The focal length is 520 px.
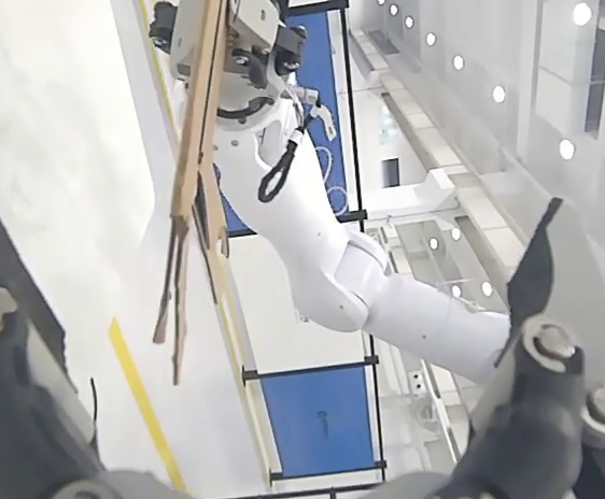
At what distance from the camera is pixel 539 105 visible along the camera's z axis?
203.63 inches

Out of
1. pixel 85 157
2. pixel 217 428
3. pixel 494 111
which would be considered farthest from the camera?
pixel 494 111

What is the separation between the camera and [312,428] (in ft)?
13.920

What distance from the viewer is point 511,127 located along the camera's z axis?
5957 millimetres

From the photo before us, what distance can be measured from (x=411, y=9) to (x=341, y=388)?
5.057 metres

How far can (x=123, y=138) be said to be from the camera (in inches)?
25.88

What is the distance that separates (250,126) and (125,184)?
1.148 ft

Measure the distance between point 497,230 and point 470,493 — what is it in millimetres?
6364

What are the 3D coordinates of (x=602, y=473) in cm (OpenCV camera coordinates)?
(4.4, 3.3, 8.0)

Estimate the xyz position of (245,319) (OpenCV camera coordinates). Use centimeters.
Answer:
(-44.4, 54.6, 412.8)

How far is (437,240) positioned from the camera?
6.353m

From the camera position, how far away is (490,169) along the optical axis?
6368 mm

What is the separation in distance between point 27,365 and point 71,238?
453 mm

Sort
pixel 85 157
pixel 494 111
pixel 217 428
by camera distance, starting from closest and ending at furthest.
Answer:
pixel 85 157
pixel 217 428
pixel 494 111

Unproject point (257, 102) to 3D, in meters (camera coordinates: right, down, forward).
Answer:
(-0.030, -0.099, 0.340)

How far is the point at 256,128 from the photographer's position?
0.366 meters

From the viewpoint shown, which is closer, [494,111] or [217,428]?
[217,428]

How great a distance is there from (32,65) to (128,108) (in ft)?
0.869

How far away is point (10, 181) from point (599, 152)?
524.5 cm

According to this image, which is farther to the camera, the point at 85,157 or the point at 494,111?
the point at 494,111

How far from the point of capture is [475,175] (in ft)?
21.045

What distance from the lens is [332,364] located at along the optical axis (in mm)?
4181
